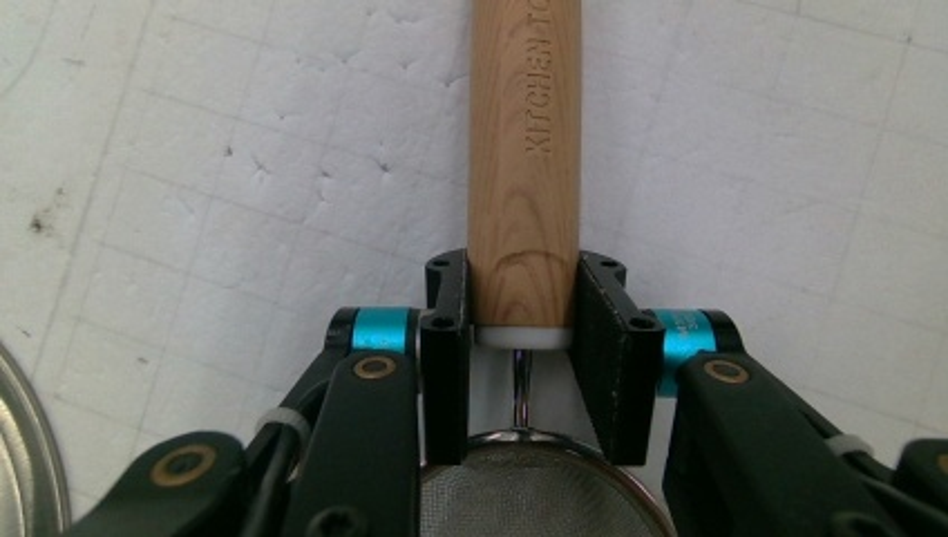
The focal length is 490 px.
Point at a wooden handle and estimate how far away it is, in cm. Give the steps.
Pixel: (524, 50)
Endpoints: (473, 162), (578, 164)
Apparent size = √((578 − 473)² + (164 − 162)²) = 105 px
Actual size ≈ 1.8 cm
Distance from the camera = focal length × actual size ÷ apparent size = 490 × 1.8 ÷ 105 = 8.4 cm
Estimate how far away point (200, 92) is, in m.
0.117
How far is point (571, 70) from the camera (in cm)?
8.5
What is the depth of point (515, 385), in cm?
9.2
